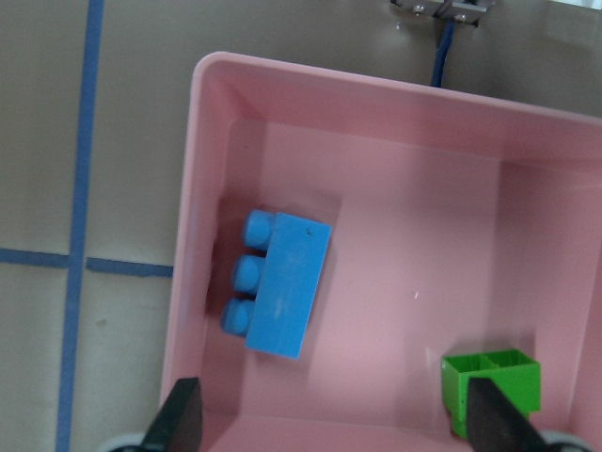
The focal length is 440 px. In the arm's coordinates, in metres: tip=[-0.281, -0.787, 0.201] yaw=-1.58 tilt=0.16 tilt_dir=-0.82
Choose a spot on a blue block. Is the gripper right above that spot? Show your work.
Blue block: at (283, 278)
Where the gripper would land: (299, 310)
Error right in the image ≈ -0.011 m
Error up in the image ≈ 0.023 m
Image right, in the arm's axes = (cos(yaw), sin(yaw)) = (cos(-1.58), sin(-1.58)) = (-0.009, -1.000)
Image up, in the arm's axes = (-sin(yaw), cos(yaw)) = (1.000, -0.009)
Move = error right × image right + error up × image up = -0.011 × (-0.009, -1.000) + 0.023 × (1.000, -0.009) = (0.023, 0.011) m
New position = tip + move = (-0.281, -0.787) + (0.023, 0.011) = (-0.258, -0.776) m
Length of the move = √(0.023² + 0.011²) = 0.025 m
Lined up (within 0.02 m)? 0.025 ≥ 0.02, so no
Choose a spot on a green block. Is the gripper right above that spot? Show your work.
Green block: at (513, 371)
Where the gripper would land: (299, 310)
Error right in the image ≈ 0.156 m
Error up in the image ≈ -0.051 m
Image right, in the arm's axes = (cos(yaw), sin(yaw)) = (cos(-1.58), sin(-1.58)) = (-0.009, -1.000)
Image up, in the arm's axes = (-sin(yaw), cos(yaw)) = (1.000, -0.009)
Move = error right × image right + error up × image up = 0.156 × (-0.009, -1.000) + (-0.051) × (1.000, -0.009) = (-0.052, -0.156) m
New position = tip + move = (-0.281, -0.787) + (-0.052, -0.156) = (-0.333, -0.943) m
Length of the move = √((-0.052)² + (-0.156)²) = 0.164 m
Lined up (within 0.02 m)? 0.164 ≥ 0.02, so no
